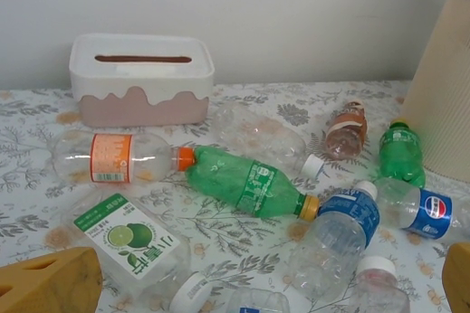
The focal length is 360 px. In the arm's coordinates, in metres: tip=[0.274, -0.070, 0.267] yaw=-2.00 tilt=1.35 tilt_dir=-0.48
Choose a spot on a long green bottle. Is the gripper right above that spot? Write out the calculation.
Long green bottle: pixel (253, 186)
Going straight down, the gripper lands: below the picture
Gap right in the picture ≈ 0.021 m
Gap up in the picture ≈ 0.227 m
Picture right, in the arm's axes = (cos(yaw), sin(yaw)) = (cos(-2.00), sin(-2.00)) = (-0.416, -0.909)
Picture up, in the arm's axes = (-sin(yaw), cos(yaw)) = (0.909, -0.416)
Move = gap right · picture right + gap up · picture up = 0.021 · (-0.416, -0.909) + 0.227 · (0.909, -0.416) = (0.198, -0.114) m
Target = tip + move = (0.274, -0.070) + (0.198, -0.114) = (0.472, -0.184) m
Distance to move = √(0.198² + (-0.114)²) = 0.228 m
Lined up (within 0.02 m)? 0.228 ≥ 0.02, so no
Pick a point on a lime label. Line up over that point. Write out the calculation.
Lime label: pixel (121, 230)
Going straight down, the gripper lands: below the picture
Gap right in the picture ≈ -0.104 m
Gap up in the picture ≈ 0.158 m
Picture right, in the arm's axes = (cos(yaw), sin(yaw)) = (cos(-2.00), sin(-2.00)) = (-0.416, -0.909)
Picture up, in the arm's axes = (-sin(yaw), cos(yaw)) = (0.909, -0.416)
Move = gap right · picture right + gap up · picture up = -0.104 · (-0.416, -0.909) + 0.158 · (0.909, -0.416) = (0.187, 0.029) m
Target = tip + move = (0.274, -0.070) + (0.187, 0.029) = (0.461, -0.041) m
Distance to move = √(0.187² + 0.029²) = 0.189 m
Already lined up (within 0.02 m)? 0.189 ≥ 0.02, so no
